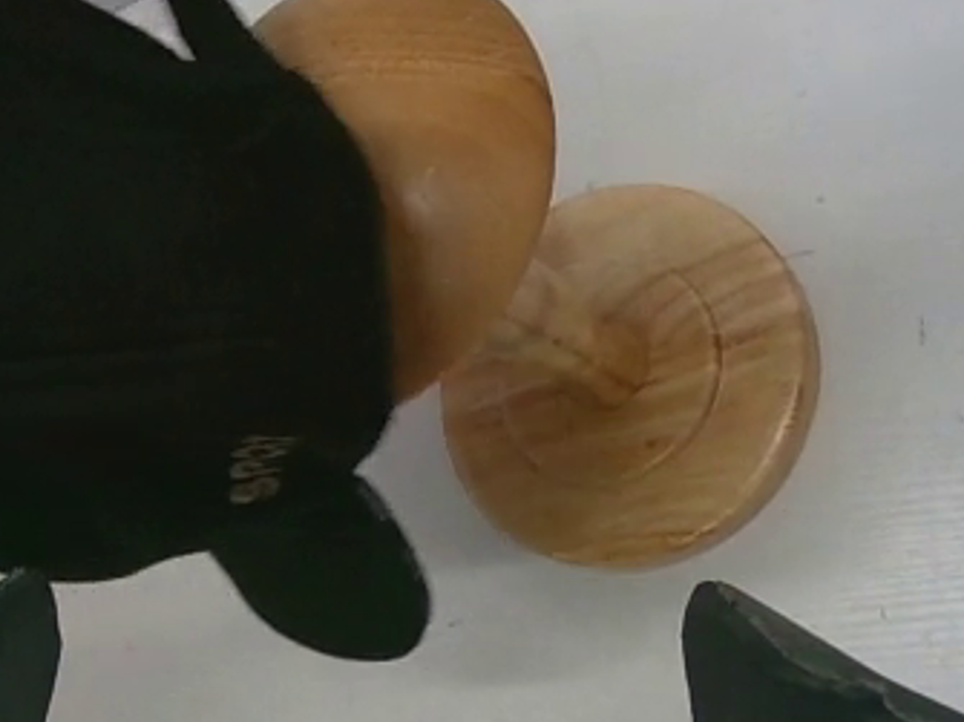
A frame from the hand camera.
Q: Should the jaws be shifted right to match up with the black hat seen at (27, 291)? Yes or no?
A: No.
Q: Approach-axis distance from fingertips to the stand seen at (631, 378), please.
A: Roughly 21.9 centimetres.
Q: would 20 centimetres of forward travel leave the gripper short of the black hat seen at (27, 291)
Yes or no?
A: No.
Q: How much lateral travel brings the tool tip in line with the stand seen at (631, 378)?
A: 8.7 centimetres to the right.
